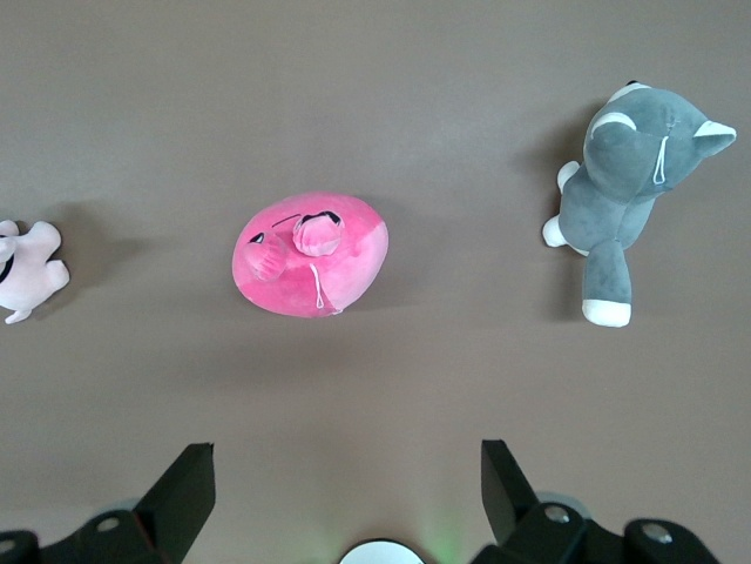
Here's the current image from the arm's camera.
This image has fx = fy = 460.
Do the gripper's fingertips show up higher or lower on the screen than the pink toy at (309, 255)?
Lower
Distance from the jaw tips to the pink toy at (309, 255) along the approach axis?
0.317m
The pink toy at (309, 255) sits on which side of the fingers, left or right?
Left
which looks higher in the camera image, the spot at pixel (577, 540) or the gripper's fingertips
The gripper's fingertips
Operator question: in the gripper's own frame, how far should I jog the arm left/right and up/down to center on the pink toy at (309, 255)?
0.058m left, then 0.053m up
